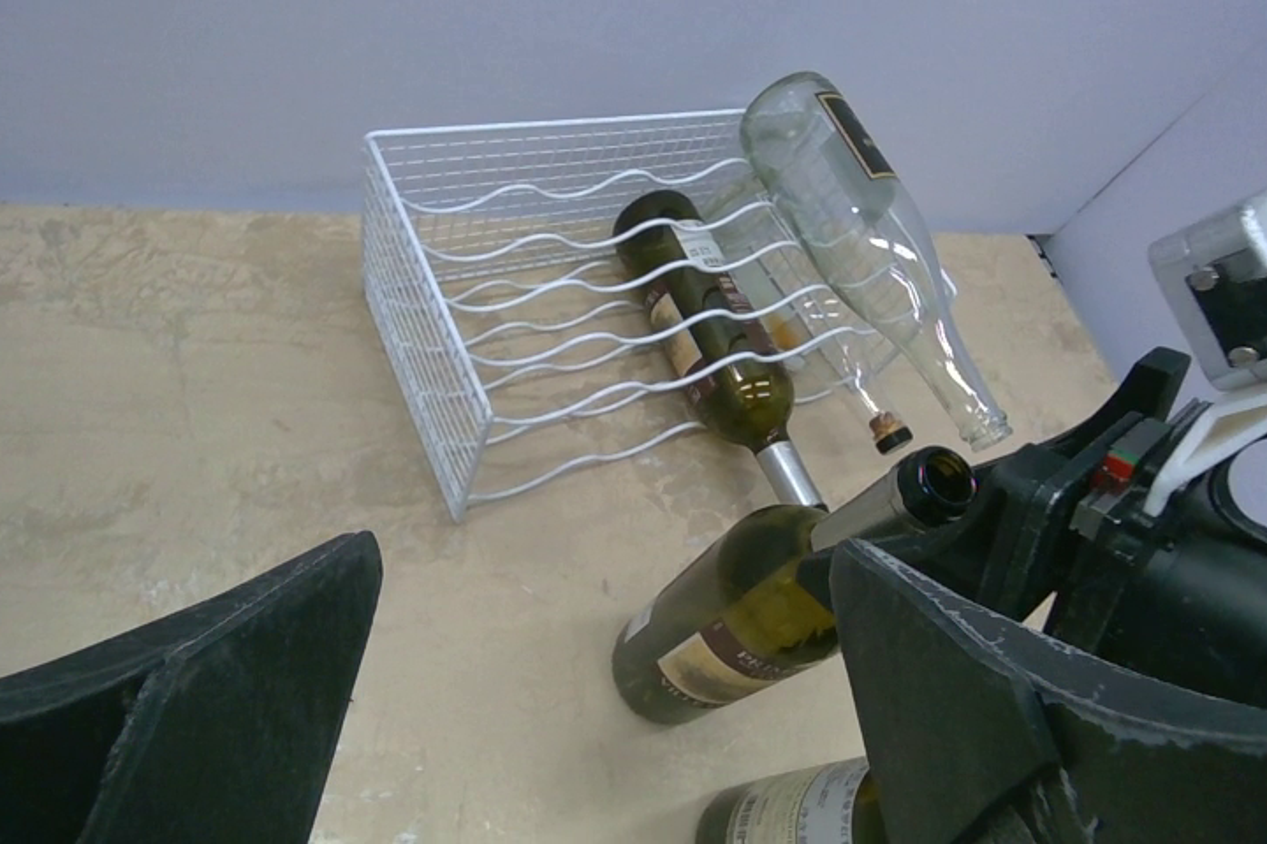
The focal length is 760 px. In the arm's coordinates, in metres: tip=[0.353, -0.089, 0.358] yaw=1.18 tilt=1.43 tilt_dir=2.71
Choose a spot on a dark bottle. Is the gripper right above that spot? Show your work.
Dark bottle: pixel (732, 628)
Going straight down, the gripper lands at: (436, 793)
Offset right in the picture ≈ 0.107 m
Offset up in the picture ≈ 0.052 m
Picture right, in the arm's axes = (cos(yaw), sin(yaw)) = (cos(1.18), sin(1.18)) = (0.381, 0.925)
Picture up, in the arm's axes = (-sin(yaw), cos(yaw)) = (-0.925, 0.381)
Move = offset right × picture right + offset up × picture up = 0.107 × (0.381, 0.925) + 0.052 × (-0.925, 0.381) = (-0.007, 0.119) m
Target = tip + move = (0.353, -0.089) + (-0.007, 0.119) = (0.346, 0.030) m
Length of the move = √((-0.007)² + 0.119²) = 0.119 m
Lined up (within 0.02 m)? 0.119 ≥ 0.02, so no
